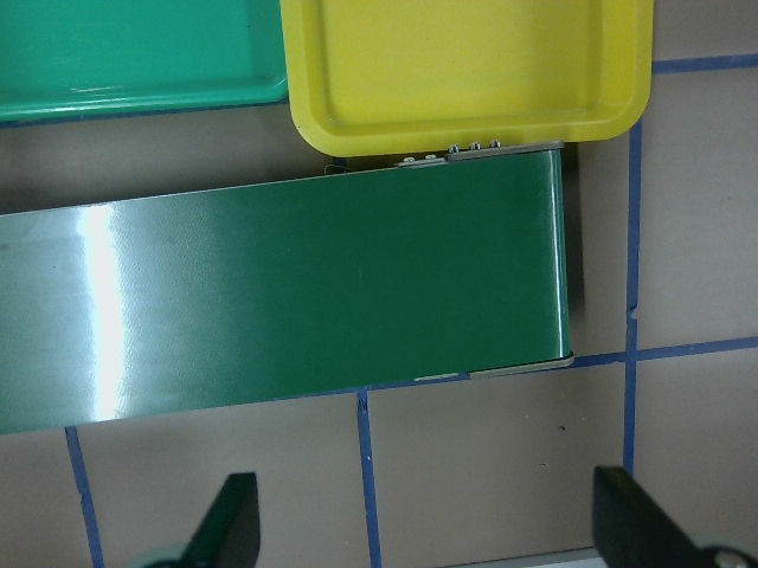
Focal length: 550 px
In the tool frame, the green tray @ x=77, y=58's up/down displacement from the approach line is 19.4 cm up.
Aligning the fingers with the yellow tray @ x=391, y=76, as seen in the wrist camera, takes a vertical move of 18.6 cm up.
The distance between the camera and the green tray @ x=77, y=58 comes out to 39.9 cm.
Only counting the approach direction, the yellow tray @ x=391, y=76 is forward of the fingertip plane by 28.2 cm.
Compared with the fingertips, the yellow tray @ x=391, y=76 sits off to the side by 0.5 cm to the left.
